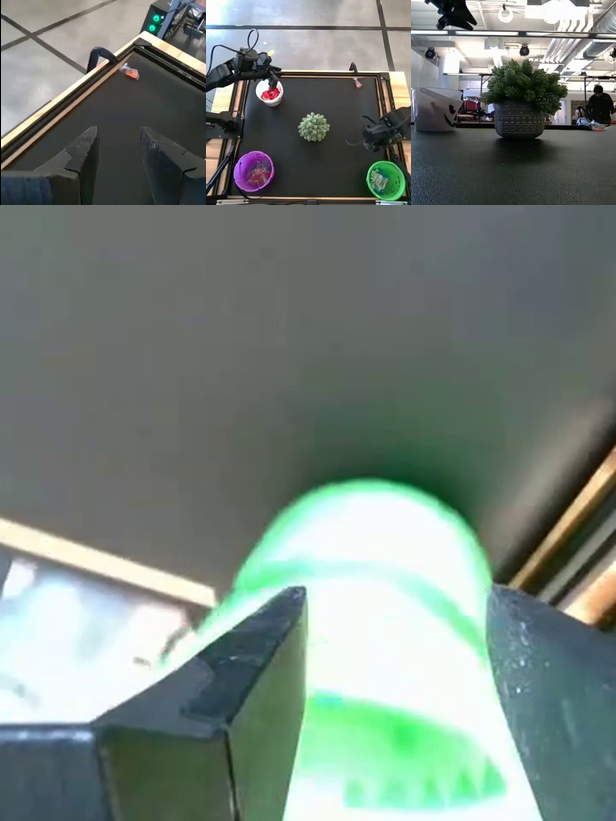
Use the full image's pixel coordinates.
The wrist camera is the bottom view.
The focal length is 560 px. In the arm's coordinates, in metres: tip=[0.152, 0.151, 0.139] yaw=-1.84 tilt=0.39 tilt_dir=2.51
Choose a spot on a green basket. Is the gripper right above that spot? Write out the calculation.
Green basket: pixel (370, 575)
Spot straight below the gripper: (435, 317)
Gap right in the picture ≈ -0.014 m
Gap up in the picture ≈ -0.077 m
Picture right, in the arm's axes = (cos(yaw), sin(yaw)) = (cos(-1.84), sin(-1.84)) = (-0.266, -0.964)
Picture up, in the arm's axes = (-sin(yaw), cos(yaw)) = (0.964, -0.266)
Move = gap right · picture right + gap up · picture up = -0.014 · (-0.266, -0.964) + (-0.077) · (0.964, -0.266) = (-0.071, 0.034) m
New position = tip + move = (0.152, 0.151) + (-0.071, 0.034) = (0.081, 0.185) m
Length of the move = √((-0.071)² + 0.034²) = 0.079 m
Lined up (within 0.02 m)? 0.079 ≥ 0.02, so no
